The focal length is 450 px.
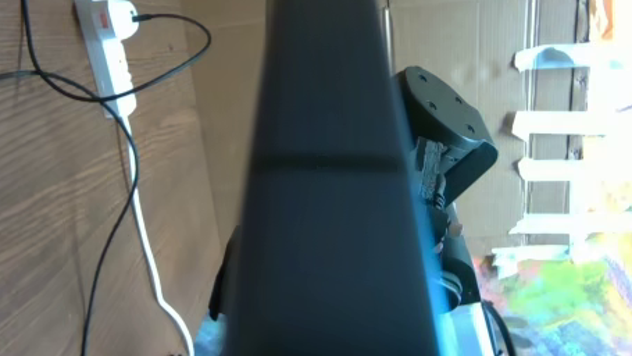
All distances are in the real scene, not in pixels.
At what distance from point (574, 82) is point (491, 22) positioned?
8.93 inches

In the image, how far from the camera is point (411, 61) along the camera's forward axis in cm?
99.1

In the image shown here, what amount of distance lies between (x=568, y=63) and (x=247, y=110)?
2.305 ft

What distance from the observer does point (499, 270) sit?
3.750 feet

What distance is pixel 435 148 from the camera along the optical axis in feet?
0.80

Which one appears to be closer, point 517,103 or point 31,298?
point 31,298

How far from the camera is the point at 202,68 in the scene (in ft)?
3.28

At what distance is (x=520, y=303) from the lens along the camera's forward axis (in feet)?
3.84

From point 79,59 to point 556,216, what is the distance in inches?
41.37

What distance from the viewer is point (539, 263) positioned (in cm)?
113.8

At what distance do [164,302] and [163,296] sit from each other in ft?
0.03

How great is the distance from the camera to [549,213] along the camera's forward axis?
43.19 inches

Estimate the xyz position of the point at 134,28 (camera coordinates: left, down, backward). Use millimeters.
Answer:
(237, -194, -566)

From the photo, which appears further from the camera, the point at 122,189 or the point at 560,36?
the point at 560,36

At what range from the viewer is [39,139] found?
1.463 ft

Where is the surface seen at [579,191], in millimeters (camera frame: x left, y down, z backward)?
(-607, 30, -1080)

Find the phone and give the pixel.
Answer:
(325, 192)

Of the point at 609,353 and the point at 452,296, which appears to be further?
the point at 609,353
